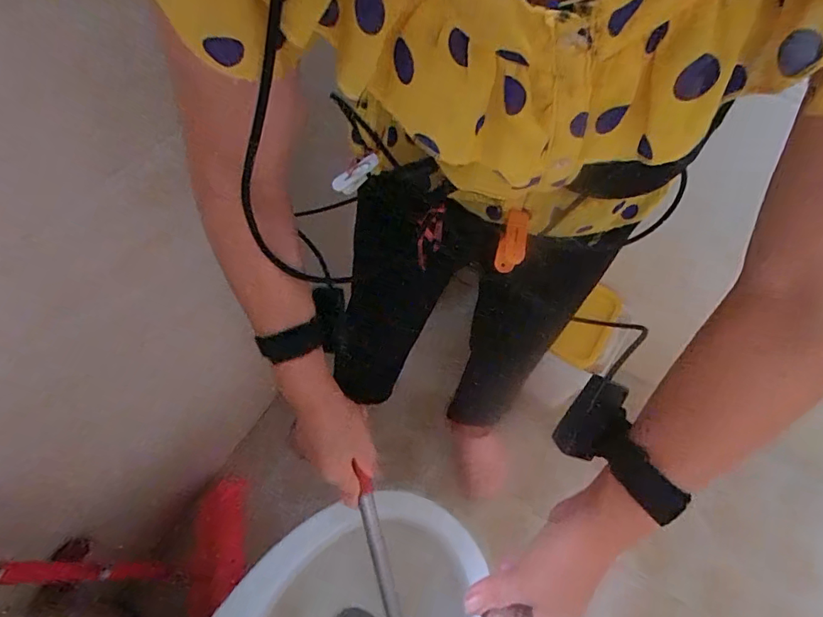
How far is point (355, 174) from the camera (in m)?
0.51
